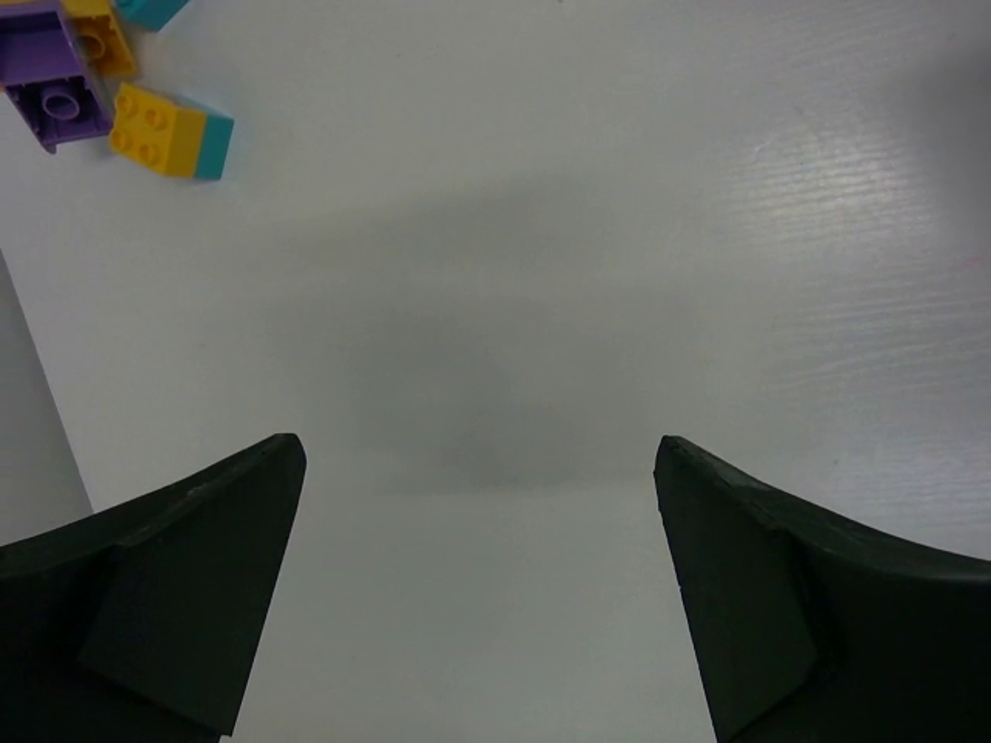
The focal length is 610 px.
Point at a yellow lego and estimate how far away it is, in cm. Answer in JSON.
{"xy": [157, 132], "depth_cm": 27.0}
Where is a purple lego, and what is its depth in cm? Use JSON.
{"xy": [53, 89], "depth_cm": 25.6}
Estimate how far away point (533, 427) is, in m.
0.297
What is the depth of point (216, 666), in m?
0.106
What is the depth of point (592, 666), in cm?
32.2
